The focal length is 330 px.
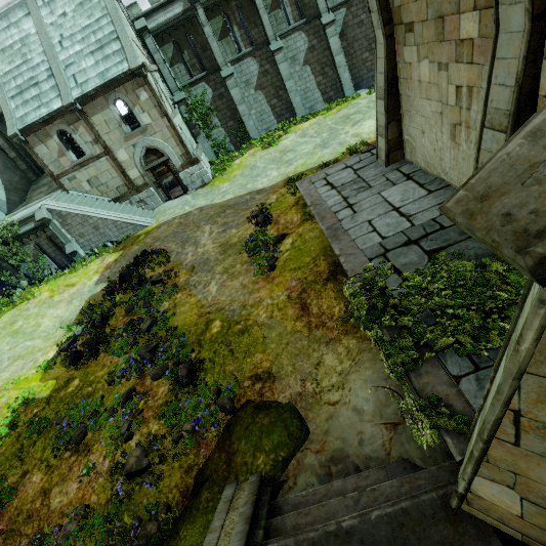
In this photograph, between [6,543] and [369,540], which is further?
[6,543]

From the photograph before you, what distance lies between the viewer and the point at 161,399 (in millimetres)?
8653

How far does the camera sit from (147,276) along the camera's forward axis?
14.6m

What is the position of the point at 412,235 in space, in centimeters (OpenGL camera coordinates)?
(321, 90, -759)

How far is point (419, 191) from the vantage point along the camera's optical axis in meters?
8.81

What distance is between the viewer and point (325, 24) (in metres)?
20.5

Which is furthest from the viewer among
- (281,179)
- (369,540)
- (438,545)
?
(281,179)

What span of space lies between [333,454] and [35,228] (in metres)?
21.0

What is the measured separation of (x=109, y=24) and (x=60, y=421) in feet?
65.6

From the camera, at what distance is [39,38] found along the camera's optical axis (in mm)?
17824

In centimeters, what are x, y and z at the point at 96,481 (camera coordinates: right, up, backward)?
(-394, -464, -757)

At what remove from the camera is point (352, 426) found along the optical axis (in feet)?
19.7

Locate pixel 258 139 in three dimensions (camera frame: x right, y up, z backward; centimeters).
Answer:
(-103, 955, -2280)

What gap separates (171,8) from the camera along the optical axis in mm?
19488

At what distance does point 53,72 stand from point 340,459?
23.2 m

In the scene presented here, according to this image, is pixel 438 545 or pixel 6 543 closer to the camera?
pixel 438 545

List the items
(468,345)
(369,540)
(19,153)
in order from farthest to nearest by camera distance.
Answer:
(19,153)
(468,345)
(369,540)

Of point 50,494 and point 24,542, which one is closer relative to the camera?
point 24,542

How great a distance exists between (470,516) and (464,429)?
94 cm

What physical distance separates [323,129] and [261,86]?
6684mm

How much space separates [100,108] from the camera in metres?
18.2

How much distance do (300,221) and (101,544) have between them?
9733 millimetres

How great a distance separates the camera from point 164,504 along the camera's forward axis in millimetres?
6397
